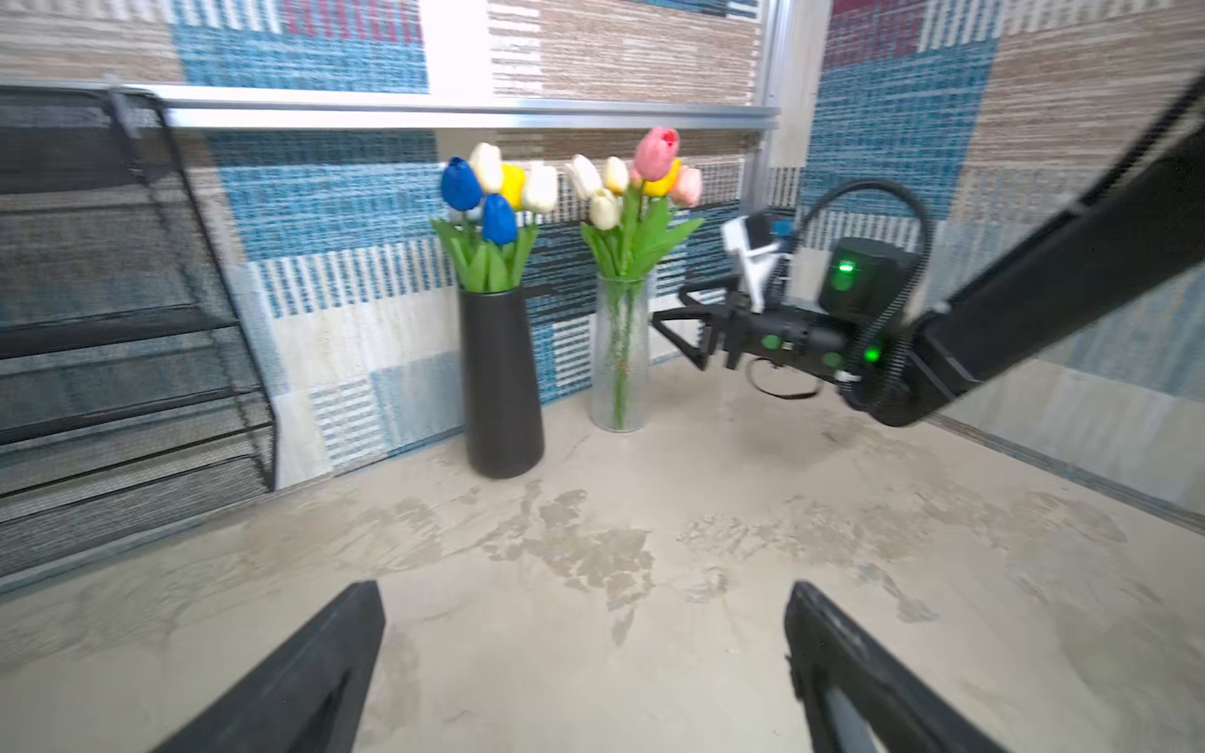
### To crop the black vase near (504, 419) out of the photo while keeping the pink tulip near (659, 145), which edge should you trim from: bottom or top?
bottom

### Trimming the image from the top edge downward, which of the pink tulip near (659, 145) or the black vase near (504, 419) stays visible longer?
the black vase

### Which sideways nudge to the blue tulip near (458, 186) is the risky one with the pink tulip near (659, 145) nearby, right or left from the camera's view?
right

